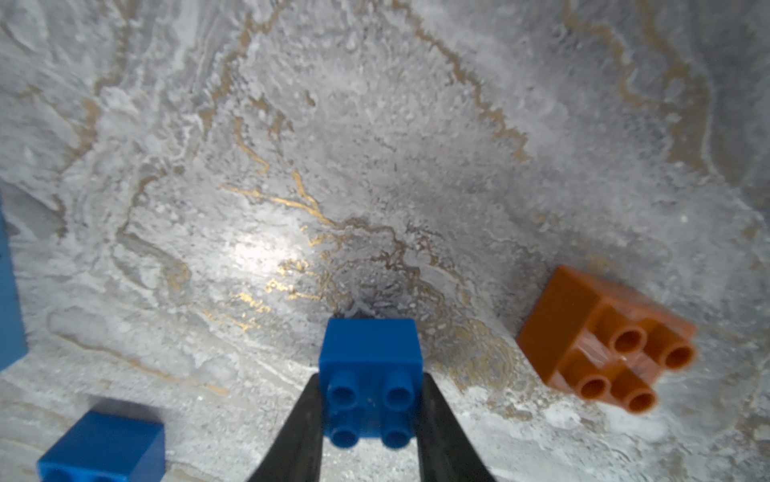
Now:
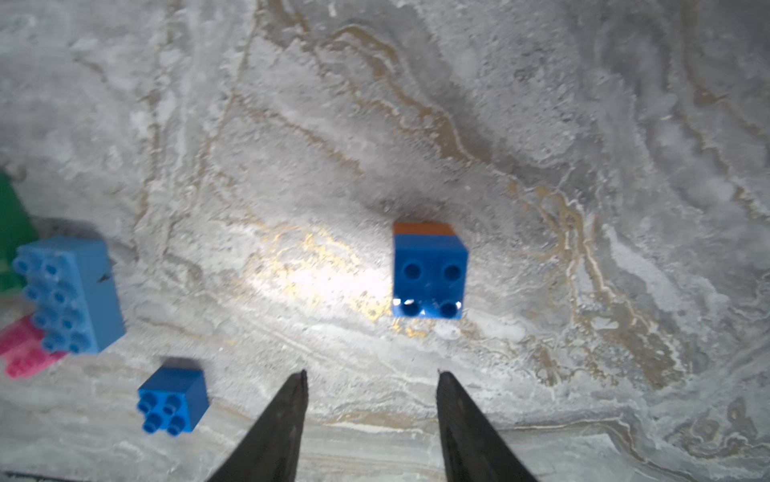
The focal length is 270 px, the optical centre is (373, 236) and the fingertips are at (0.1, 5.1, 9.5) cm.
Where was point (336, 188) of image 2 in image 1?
[473, 176]
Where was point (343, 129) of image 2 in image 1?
[522, 68]
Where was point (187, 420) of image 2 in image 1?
out of view
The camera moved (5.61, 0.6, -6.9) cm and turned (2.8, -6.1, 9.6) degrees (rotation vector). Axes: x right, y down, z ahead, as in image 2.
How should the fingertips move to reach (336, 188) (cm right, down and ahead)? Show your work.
Match in image 1: (473, 176)
Lens distortion: small
Corrected for the turn = (473, 176) rotated by (-2.8, 6.1, -9.6) degrees = (495, 169)
Disparity in x = 495 - 336 = 159 px
Pixels from centre = 495 - 373 = 122 px
Depth = (focal length · move right - pixels from centre · move ahead) / disparity = (270 · 5.61 - 122 · (-6.9)) / 159 = (1514.7 - (-841.8)) / 159 = 2356.5 / 159 = 14.8 cm
Right of the camera ≈ -2.0 cm
Down from the camera ≈ -2.4 cm
From the fingertips = (right, down, depth) - fingertips = (-2.0, -2.4, 14.8) - (0.1, 5.1, 9.5) = (-2.1, -7.5, 5.3) cm
Would closing now pinch that exact spot? no
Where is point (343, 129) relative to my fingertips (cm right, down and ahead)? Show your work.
Match in image 1: (522, 68)
Lens distortion: small
Corrected for the turn = (522, 68) rotated by (-2.8, 6.1, -9.6) degrees = (525, 51)
Disparity in x = 525 - 343 = 182 px
Pixels from centre = 525 - 373 = 152 px
Depth = (focal length · move right - pixels from centre · move ahead) / disparity = (270 · 5.61 - 152 · (-6.9)) / 182 = (1514.7 - (-1048.8)) / 182 = 2563.5 / 182 = 14.1 cm
Right of the camera ≈ -1.6 cm
Down from the camera ≈ -5.2 cm
From the fingertips = (right, down, depth) - fingertips = (-1.6, -5.2, 14.1) - (0.1, 5.1, 9.5) = (-1.7, -10.3, 4.6) cm
Would closing now pinch that exact spot? no
